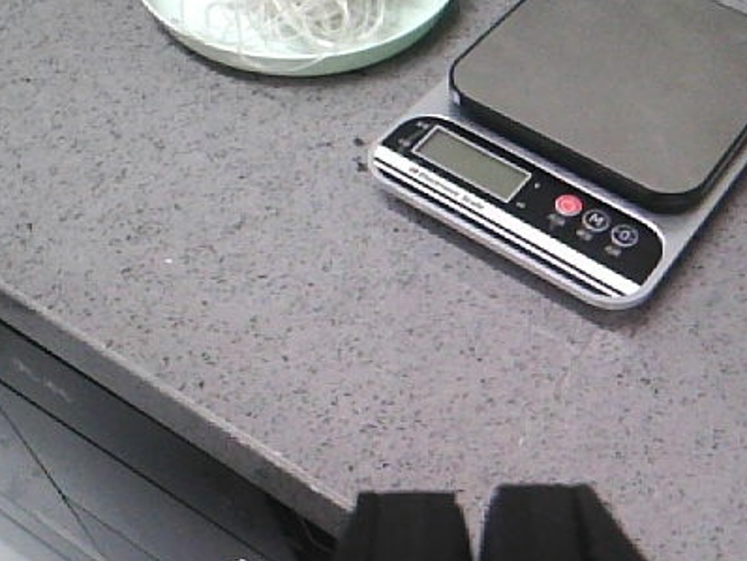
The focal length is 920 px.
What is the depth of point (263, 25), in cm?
49.2
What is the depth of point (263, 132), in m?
0.465
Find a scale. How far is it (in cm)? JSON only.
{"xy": [579, 141], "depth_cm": 42.0}
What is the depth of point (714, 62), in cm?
45.8
